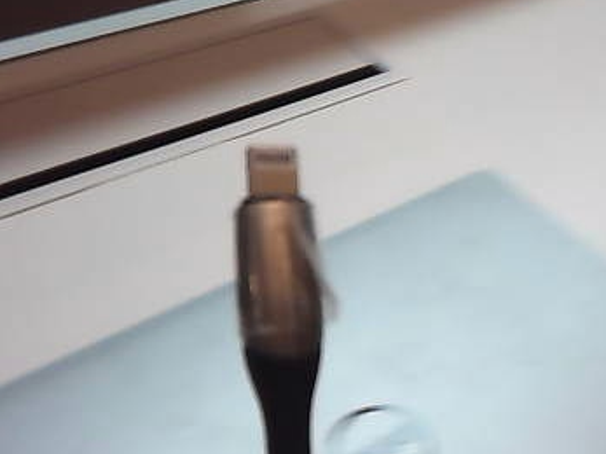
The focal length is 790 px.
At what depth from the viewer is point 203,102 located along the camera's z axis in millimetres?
527

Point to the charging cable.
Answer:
[278,337]

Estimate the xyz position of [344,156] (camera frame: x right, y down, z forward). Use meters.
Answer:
(0.026, -0.043, 0.485)

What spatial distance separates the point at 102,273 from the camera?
409 mm

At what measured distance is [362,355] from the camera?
1.131ft

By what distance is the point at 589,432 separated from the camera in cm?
31.6

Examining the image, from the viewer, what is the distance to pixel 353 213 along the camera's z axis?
0.445 metres

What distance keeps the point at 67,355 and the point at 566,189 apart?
0.958 feet

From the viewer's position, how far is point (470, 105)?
1.742ft

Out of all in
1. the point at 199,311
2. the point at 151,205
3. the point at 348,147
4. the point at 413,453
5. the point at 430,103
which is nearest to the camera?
the point at 413,453

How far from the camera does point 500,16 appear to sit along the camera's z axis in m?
0.627

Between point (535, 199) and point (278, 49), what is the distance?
0.227 meters

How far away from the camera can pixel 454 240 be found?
15.82 inches

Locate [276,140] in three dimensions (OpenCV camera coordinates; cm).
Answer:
(-1.6, -5.4, 49.7)

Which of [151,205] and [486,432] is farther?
[151,205]

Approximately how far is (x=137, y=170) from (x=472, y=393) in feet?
0.795

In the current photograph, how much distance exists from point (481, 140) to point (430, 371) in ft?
0.686

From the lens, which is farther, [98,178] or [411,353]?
[98,178]

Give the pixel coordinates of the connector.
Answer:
(271, 178)
